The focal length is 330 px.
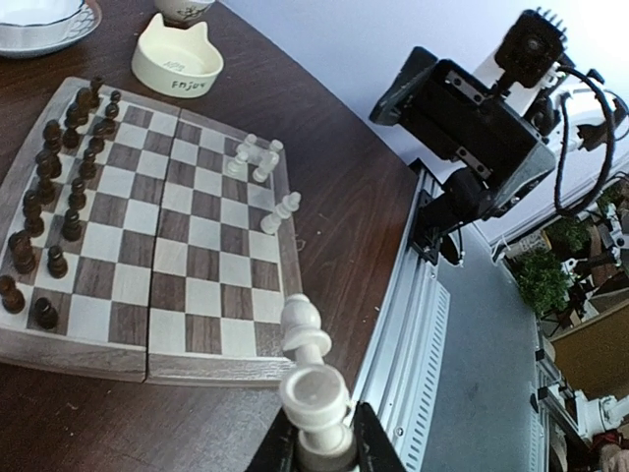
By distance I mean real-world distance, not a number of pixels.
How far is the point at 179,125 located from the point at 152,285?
189 mm

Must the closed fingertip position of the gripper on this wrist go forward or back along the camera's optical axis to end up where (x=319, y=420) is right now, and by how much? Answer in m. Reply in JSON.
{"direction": "back", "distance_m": 0.034}

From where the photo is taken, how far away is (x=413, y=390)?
370 mm

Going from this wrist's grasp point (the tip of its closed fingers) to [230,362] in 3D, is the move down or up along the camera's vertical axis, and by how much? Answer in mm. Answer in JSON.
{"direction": "down", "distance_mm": 36}

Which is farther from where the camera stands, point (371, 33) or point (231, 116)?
point (371, 33)

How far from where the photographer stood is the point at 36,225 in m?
0.176

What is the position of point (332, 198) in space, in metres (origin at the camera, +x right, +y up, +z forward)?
(0.013, 0.069, 0.470)

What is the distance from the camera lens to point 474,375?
0.469 m

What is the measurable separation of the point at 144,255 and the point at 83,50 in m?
0.332

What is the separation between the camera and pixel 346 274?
0.407 metres

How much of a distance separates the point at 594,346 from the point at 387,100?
117.24 inches

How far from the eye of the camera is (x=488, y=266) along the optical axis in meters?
0.726

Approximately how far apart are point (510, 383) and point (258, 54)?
2.655ft

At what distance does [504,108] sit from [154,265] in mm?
285

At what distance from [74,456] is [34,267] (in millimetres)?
133

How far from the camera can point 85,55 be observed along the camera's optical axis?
0.307 m

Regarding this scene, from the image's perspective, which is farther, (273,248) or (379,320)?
(379,320)

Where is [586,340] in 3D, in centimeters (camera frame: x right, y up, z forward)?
(221.5, -79.6, 211.3)

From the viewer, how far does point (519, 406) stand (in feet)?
1.701

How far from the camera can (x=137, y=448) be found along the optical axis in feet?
0.587

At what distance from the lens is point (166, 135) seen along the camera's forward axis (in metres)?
0.304

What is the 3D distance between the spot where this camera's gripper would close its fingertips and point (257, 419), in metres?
0.189

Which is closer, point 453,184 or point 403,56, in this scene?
point 453,184

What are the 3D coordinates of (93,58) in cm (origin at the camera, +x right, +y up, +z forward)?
(-30.1, 24.6, 31.4)

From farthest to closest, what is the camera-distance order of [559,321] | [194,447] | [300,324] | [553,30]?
[559,321], [194,447], [553,30], [300,324]

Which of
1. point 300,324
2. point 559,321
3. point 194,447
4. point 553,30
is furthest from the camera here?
point 559,321

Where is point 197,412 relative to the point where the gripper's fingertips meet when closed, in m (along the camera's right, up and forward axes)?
(-0.099, -0.075, 0.128)
